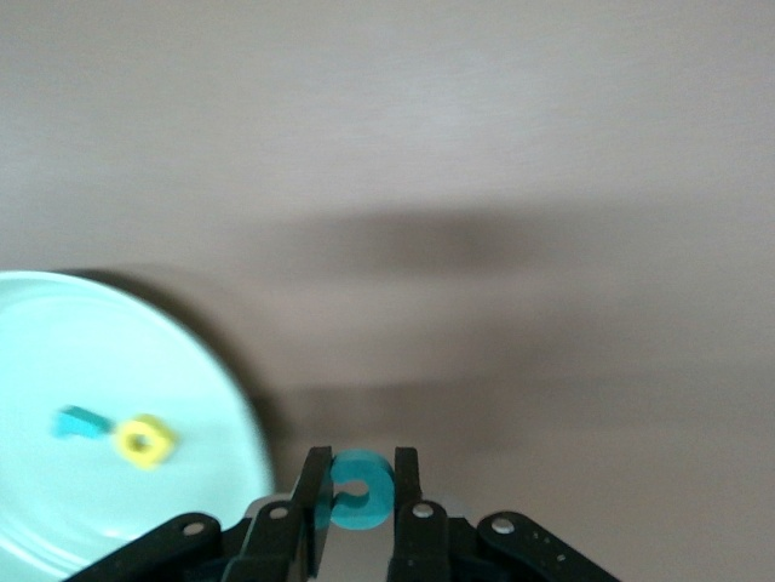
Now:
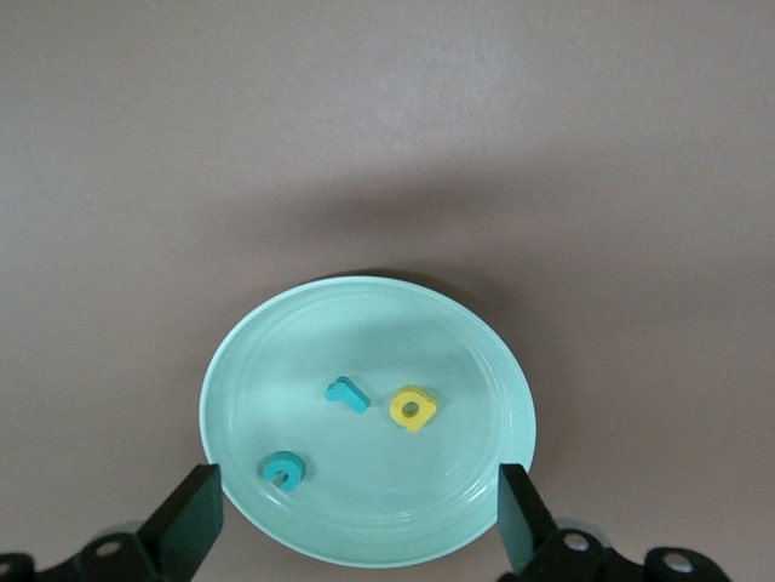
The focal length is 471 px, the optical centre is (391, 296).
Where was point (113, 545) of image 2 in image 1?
on the gripper
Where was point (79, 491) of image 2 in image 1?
out of view
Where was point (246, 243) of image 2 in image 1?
out of view
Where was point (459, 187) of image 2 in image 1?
[194, 179]
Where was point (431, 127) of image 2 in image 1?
[160, 104]
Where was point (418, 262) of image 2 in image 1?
[152, 265]
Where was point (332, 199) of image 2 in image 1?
[52, 180]
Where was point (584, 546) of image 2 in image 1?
on the gripper
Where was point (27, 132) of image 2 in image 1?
out of view
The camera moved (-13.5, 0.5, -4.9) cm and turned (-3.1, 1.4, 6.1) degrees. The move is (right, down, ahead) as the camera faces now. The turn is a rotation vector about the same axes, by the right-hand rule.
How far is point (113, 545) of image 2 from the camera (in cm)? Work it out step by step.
Same point in image 1: it moves with the camera, so can't triangulate
Depth by eye: about 10.3 cm
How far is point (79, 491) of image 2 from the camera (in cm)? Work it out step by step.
Same point in image 1: out of view, so can't triangulate
Depth by eye: about 32.3 cm
